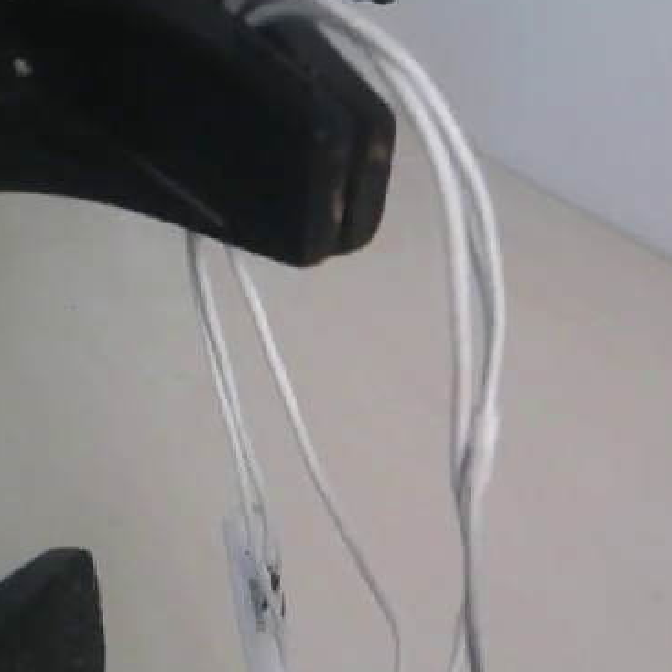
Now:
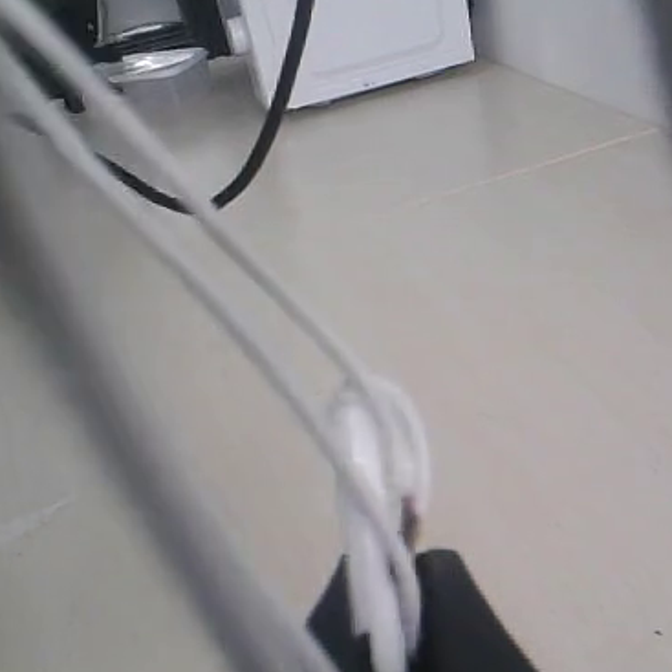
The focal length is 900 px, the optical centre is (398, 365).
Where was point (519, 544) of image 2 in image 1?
[361, 530]
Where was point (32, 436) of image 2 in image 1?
out of view
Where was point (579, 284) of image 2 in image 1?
[406, 293]
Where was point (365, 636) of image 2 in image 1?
on the gripper
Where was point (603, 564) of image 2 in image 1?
[434, 546]
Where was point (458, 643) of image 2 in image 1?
on the gripper
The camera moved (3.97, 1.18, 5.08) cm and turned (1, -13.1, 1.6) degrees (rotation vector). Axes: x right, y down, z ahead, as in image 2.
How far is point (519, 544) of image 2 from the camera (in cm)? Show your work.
Match in image 1: (361, 530)
Lens distortion: small
With the camera's turn undone = (361, 530) rotated by (-1, 13.1, -1.6) degrees = (574, 547)
Parallax in x = 574 - 519 = 55 px
Pixels from centre = 574 - 398 = 176 px
Depth = (focal length × move right - pixels from centre × move ahead) / parallax = (900 × 3.97 - 176 × 5.08) / 55 = (3573 - 894.08) / 55 = 2678.92 / 55 = 48.7 cm
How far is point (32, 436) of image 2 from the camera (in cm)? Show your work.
Match in image 1: out of view, so can't triangulate
Estimated depth ≈ 65.3 cm
